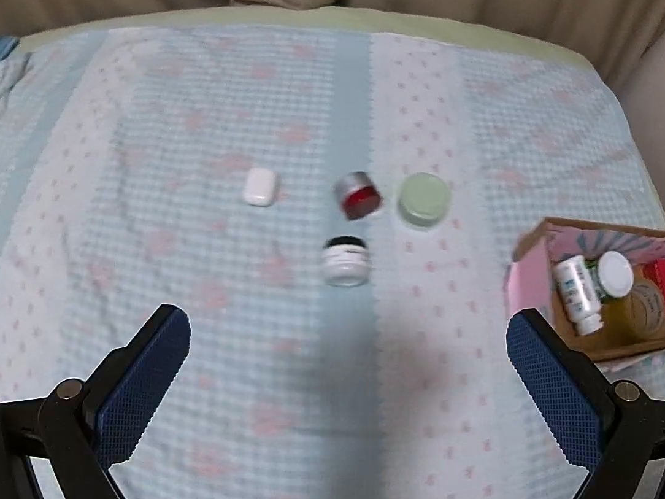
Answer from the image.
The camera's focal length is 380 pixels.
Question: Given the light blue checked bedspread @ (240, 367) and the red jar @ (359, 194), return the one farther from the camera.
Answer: red jar

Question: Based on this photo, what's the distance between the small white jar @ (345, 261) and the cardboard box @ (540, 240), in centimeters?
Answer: 25.1

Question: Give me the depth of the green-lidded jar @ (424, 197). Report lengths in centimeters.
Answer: 51.6

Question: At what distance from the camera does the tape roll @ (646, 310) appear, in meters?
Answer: 0.445

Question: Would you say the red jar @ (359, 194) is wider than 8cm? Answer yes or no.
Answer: No.

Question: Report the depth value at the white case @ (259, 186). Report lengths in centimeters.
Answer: 54.4

